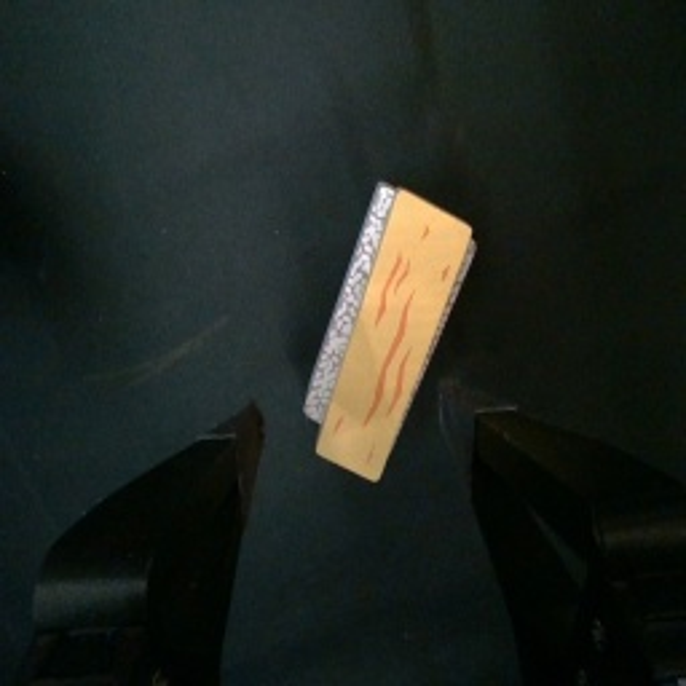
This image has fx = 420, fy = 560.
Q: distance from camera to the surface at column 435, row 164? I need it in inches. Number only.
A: 6.1
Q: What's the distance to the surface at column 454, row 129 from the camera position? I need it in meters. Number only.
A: 0.151
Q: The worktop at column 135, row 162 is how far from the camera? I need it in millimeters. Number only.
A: 163
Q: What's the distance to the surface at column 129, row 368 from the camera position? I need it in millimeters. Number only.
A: 187
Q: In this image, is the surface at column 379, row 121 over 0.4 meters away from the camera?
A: No.
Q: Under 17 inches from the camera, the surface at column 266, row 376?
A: Yes.
